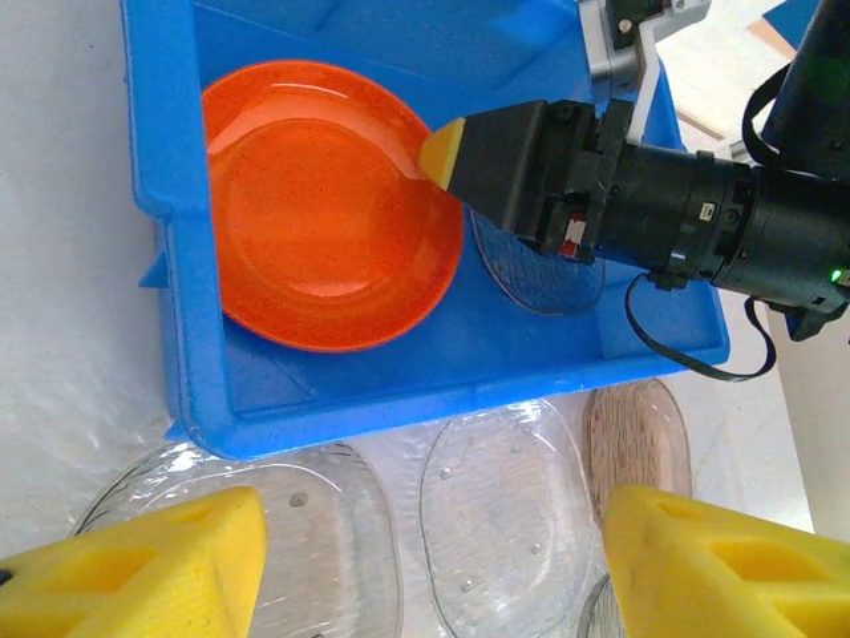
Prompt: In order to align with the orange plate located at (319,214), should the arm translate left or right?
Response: Going by the photo, left.

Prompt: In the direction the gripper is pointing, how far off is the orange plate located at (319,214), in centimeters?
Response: Around 20.1 centimeters forward.

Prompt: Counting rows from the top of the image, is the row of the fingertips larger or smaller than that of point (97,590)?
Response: The row number is smaller for the fingertips.

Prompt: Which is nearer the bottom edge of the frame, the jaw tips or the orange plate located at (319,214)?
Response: The jaw tips are closer to the bottom edge than the orange plate located at (319,214).

